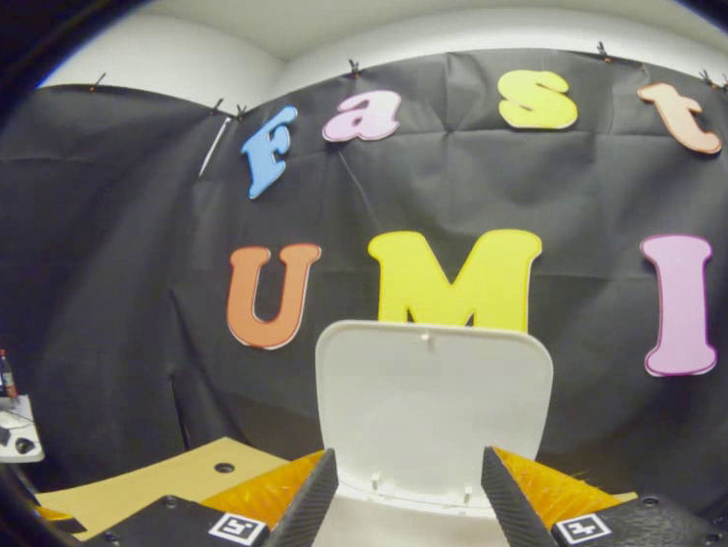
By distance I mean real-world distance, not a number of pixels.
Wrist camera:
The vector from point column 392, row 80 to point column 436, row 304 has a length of 74 cm.
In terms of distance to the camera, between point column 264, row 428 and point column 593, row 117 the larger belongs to point column 264, row 428.
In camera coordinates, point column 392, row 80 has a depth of 75 cm.
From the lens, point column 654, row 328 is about 37 cm away.
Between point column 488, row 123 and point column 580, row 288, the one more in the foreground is point column 580, row 288.
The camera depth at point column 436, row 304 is 58 cm.
